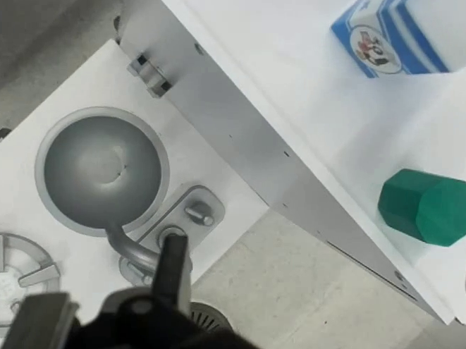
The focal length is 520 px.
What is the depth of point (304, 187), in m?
0.359
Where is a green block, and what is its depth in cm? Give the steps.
Location: (428, 202)
Edges: (418, 239), (435, 175)
Size in the image = √((435 - 418)² + (239 - 175)²) = 66 px
True size ≈ 3.6 cm
Distance from the camera = focal length · true size / size in the image = 520 · 3.6 / 66 = 28.4 cm
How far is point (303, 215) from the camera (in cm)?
47.0
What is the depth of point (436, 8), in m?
0.214
